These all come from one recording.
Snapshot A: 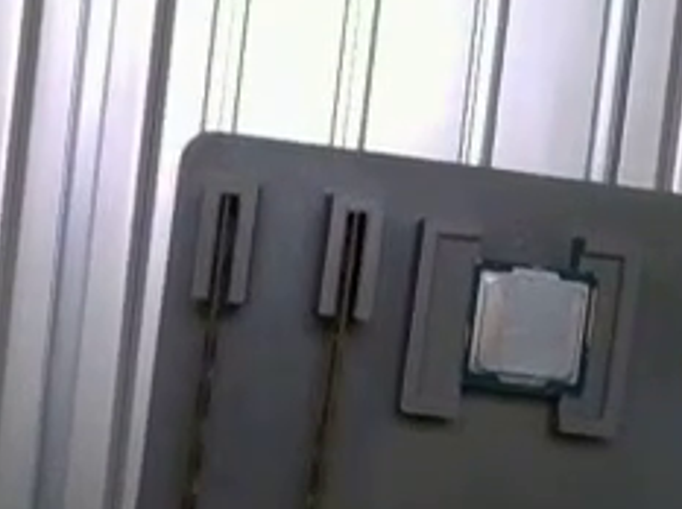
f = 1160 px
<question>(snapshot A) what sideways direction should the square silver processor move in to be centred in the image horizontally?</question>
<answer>left</answer>
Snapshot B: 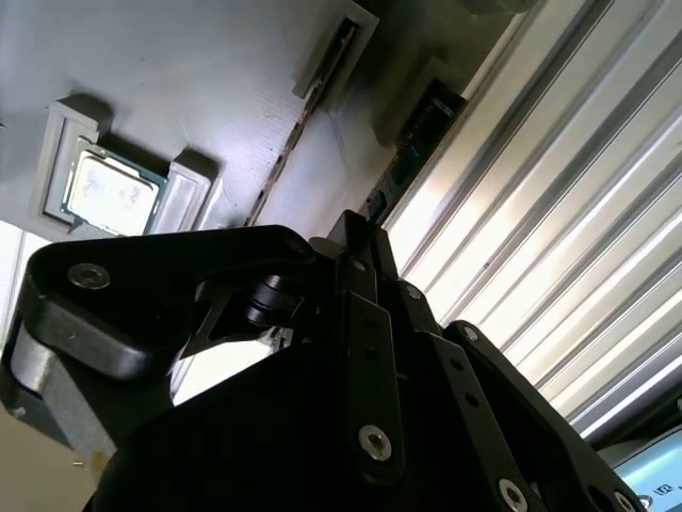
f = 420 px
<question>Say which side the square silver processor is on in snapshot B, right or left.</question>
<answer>left</answer>
